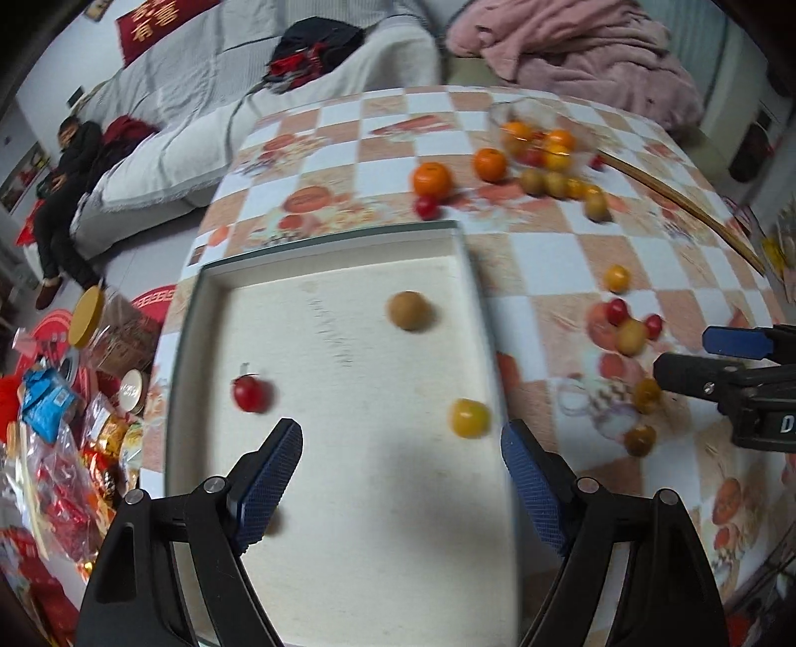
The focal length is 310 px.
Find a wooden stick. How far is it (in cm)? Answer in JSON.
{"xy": [620, 164], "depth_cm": 26.9}
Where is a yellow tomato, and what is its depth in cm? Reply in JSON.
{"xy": [468, 418], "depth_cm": 16.0}
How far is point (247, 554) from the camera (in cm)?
14.7
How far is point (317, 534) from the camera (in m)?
0.153
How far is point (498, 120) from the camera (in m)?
0.275
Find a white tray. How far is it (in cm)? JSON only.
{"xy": [391, 544], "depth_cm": 14.8}
